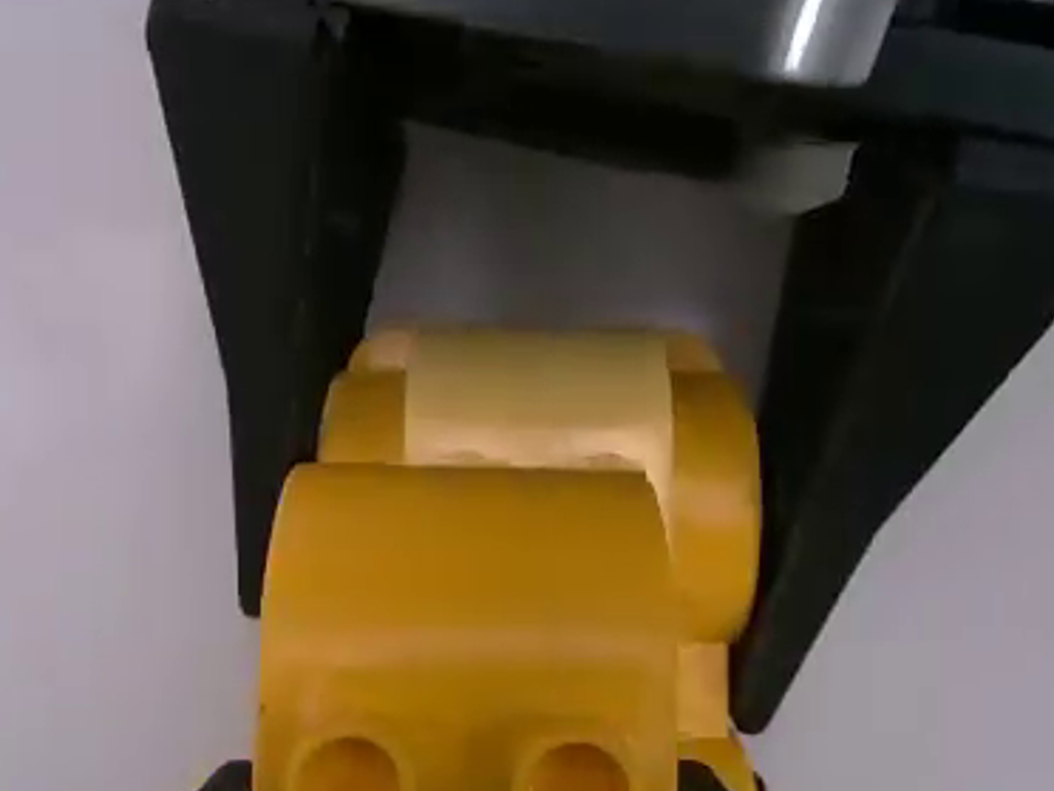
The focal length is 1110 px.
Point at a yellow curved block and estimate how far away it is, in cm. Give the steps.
Pixel: (471, 627)
Endpoints: (255, 778), (672, 787)
Apparent span = √((672 - 255)² + (787 - 778)²) = 417 px
Real span ≈ 3.1 cm
Distance = focal length × real span / apparent span = 1110 × 3.1 / 417 = 8.3 cm
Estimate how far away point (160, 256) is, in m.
0.186
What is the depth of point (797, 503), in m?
0.133
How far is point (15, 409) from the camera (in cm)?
18.3
